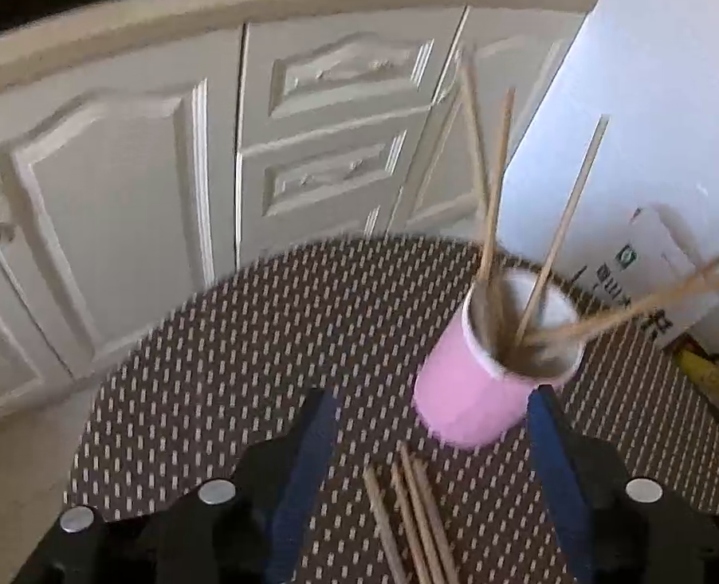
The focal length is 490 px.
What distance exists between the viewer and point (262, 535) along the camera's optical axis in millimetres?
76

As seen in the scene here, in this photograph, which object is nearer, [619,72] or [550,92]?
[619,72]

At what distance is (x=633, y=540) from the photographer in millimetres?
66

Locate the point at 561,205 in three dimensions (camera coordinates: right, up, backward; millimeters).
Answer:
(530, 229, -1209)

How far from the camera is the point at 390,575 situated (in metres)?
0.277

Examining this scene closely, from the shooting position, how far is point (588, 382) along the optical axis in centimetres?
39.1

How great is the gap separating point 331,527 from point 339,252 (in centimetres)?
22.7

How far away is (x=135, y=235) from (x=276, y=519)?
0.739 metres

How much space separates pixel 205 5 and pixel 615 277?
926 millimetres

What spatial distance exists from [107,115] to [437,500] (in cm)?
55.9

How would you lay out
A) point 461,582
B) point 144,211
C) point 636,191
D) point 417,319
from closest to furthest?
point 461,582 < point 417,319 < point 144,211 < point 636,191

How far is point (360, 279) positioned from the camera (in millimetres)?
411

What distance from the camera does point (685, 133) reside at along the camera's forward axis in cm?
83.4

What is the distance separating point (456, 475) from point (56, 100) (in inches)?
22.33

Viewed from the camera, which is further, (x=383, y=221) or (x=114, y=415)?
(x=383, y=221)

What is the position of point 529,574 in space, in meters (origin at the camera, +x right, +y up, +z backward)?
(0.110, -0.197, -0.284)

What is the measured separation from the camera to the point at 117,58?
0.476 metres

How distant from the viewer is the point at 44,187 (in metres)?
0.543

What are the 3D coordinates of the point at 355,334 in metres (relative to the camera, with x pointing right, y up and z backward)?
(-0.004, -0.032, -0.378)

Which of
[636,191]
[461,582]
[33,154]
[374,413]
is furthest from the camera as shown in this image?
[636,191]

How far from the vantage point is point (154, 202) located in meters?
0.697

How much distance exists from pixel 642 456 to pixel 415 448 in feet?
0.664
